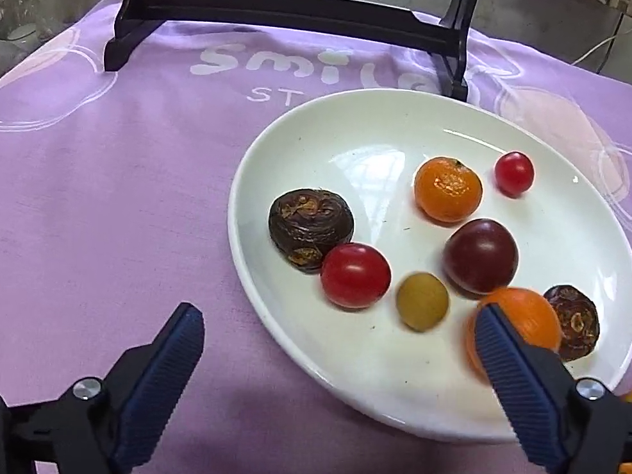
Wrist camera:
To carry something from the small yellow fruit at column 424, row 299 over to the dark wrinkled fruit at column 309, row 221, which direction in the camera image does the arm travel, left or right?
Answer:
left
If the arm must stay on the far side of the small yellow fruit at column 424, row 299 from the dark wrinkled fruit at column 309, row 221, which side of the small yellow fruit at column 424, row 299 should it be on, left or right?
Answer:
right
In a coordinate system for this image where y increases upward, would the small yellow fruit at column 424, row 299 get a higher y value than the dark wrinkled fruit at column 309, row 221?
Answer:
no
